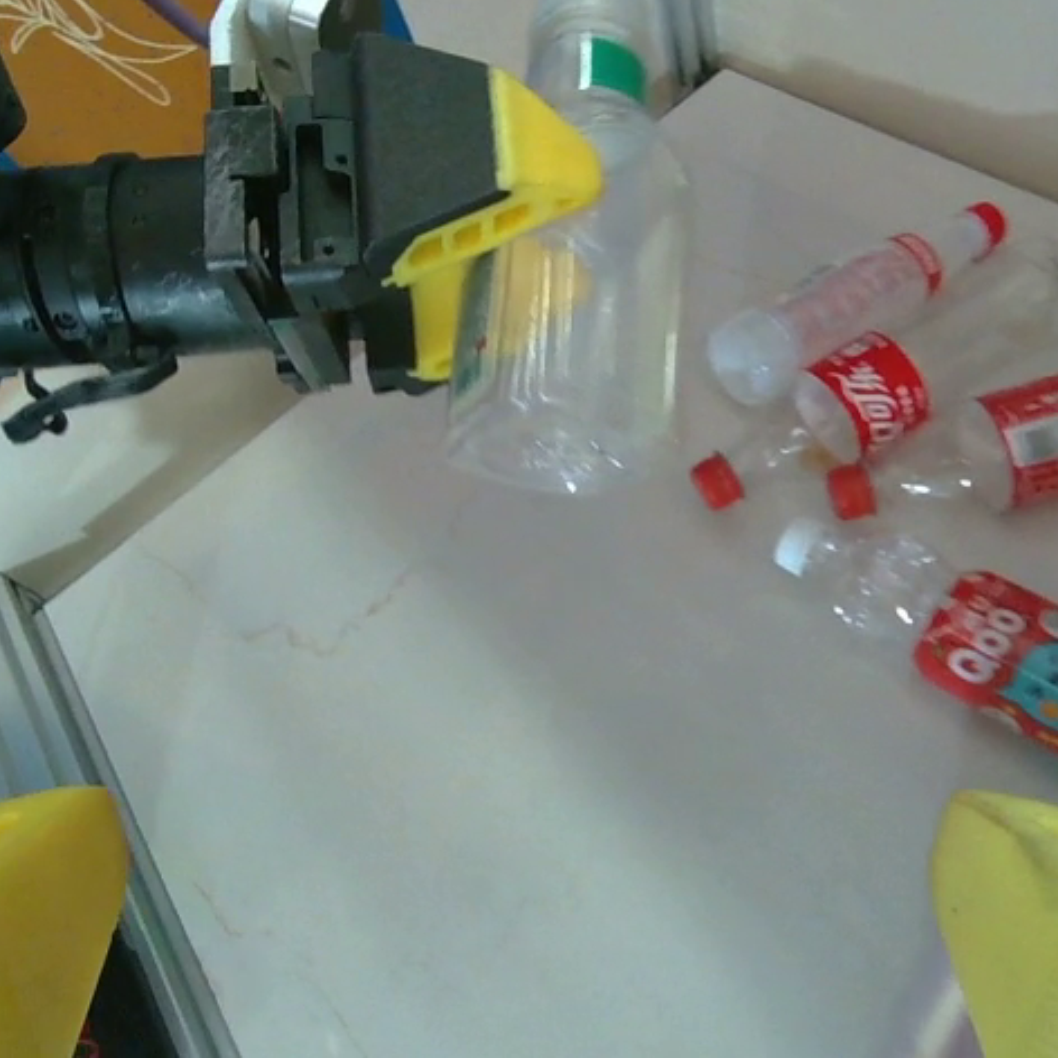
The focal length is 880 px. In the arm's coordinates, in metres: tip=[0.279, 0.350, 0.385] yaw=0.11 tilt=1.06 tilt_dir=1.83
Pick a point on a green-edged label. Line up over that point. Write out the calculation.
Green-edged label: at (474, 350)
Where the gripper would land: (742, 1023)
Offset right in the image ≈ -0.033 m
Offset up in the image ≈ 0.145 m
Image right, in the arm's axes = (cos(yaw), sin(yaw)) = (cos(0.11), sin(0.11)) = (0.994, 0.110)
Image up, in the arm's axes = (-sin(yaw), cos(yaw)) = (-0.110, 0.994)
Move = offset right × image right + offset up × image up = -0.033 × (0.994, 0.110) + 0.145 × (-0.110, 0.994) = (-0.049, 0.140) m
Target = tip + move = (0.279, 0.350) + (-0.049, 0.140) = (0.230, 0.490) m
Length of the move = √((-0.049)² + 0.140²) = 0.148 m
Lined up already (within 0.02 m)? 0.148 ≥ 0.02, so no
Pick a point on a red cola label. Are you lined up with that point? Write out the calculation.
Red cola label: at (875, 388)
Where the gripper would land: (742, 1023)
Offset right in the image ≈ 0.113 m
Offset up in the image ≈ 0.294 m
Image right, in the arm's axes = (cos(yaw), sin(yaw)) = (cos(0.11), sin(0.11)) = (0.994, 0.110)
Image up, in the arm's axes = (-sin(yaw), cos(yaw)) = (-0.110, 0.994)
Move = offset right × image right + offset up × image up = 0.113 × (0.994, 0.110) + 0.294 × (-0.110, 0.994) = (0.080, 0.305) m
Target = tip + move = (0.279, 0.350) + (0.080, 0.305) = (0.359, 0.655) m
Length of the move = √(0.080² + 0.305²) = 0.315 m
Lined up (within 0.02 m)? 0.315 ≥ 0.02, so no
